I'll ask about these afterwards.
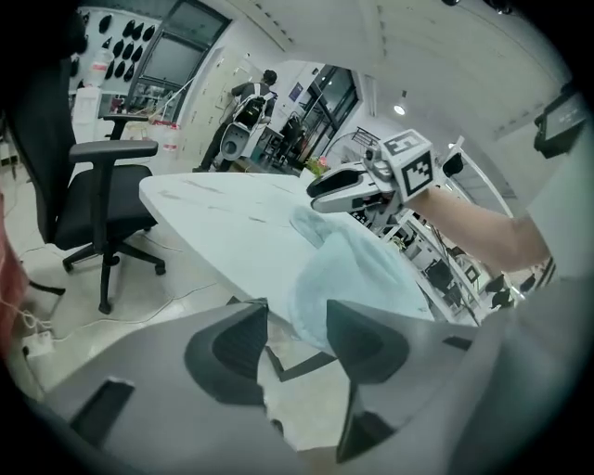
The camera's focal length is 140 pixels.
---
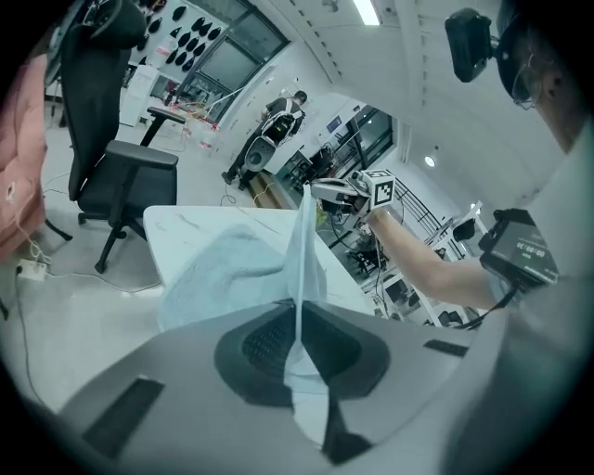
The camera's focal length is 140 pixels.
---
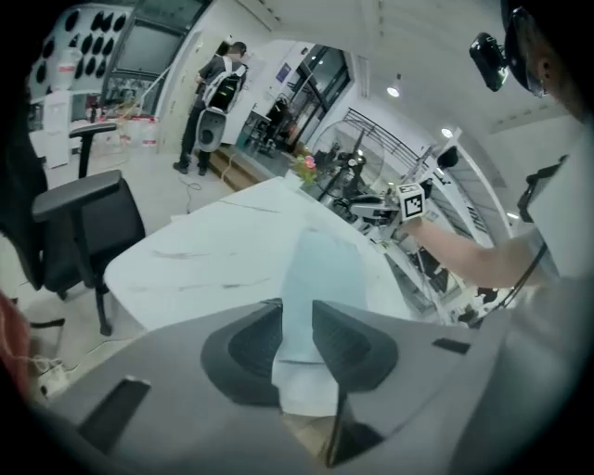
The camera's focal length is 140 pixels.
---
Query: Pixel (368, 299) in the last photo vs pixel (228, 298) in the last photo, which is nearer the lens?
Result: pixel (228, 298) in the last photo
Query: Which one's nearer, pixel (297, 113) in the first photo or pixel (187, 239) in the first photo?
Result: pixel (187, 239) in the first photo
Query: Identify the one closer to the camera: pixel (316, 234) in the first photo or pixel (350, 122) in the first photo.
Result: pixel (316, 234) in the first photo
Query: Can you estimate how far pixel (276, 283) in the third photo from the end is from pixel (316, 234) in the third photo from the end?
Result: 0.14 m
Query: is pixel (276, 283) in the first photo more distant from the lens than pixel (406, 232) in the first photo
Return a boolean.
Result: false
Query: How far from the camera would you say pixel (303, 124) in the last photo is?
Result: 4.47 m
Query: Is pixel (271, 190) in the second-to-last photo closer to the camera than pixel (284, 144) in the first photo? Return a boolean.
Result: true
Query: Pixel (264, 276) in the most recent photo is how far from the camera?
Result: 0.22 m
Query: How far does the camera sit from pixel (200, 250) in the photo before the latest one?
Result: 0.23 m
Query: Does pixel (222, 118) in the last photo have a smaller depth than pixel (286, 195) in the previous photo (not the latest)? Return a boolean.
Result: true
